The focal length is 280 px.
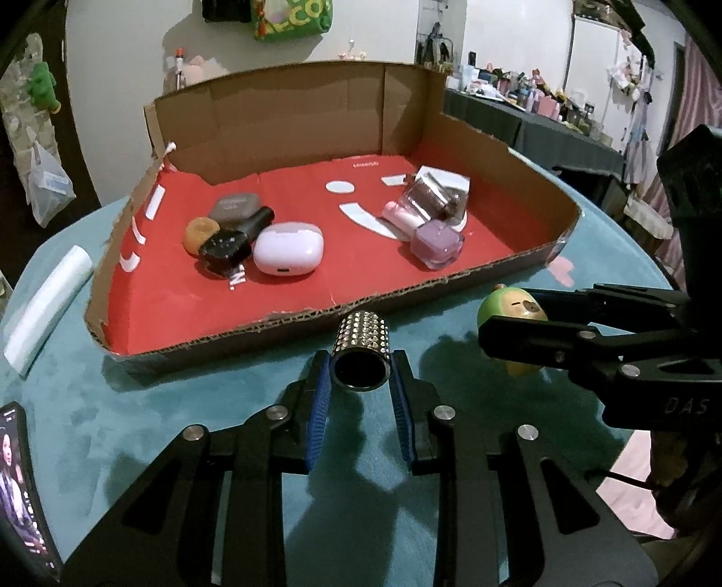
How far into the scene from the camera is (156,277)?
0.170m

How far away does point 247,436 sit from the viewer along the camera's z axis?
6.7 cm

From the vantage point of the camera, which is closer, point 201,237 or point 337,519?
point 337,519

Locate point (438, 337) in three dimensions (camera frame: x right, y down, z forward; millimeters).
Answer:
(52, 32, 174)

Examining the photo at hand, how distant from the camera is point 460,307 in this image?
7.55 inches

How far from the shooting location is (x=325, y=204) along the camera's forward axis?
0.270 metres

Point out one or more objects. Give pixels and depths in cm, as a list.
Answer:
- lilac case (289, 249): 18.7 cm
- studded tube (361, 347): 11.1 cm
- teal table (135, 406): 12.3 cm

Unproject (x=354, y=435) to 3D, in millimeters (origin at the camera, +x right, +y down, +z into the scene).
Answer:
(-2, 76, 131)

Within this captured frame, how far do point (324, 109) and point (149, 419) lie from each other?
14.11 inches

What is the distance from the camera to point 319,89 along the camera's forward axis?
27.1 cm

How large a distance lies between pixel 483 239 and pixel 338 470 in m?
0.227

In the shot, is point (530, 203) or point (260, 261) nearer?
point (260, 261)

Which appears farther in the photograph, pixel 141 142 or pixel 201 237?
pixel 141 142

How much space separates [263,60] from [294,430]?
4.503ft

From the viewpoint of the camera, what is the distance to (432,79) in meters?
0.288

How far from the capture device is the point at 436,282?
14.7 centimetres

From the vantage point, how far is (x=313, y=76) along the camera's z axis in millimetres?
257

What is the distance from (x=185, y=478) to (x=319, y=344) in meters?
0.121
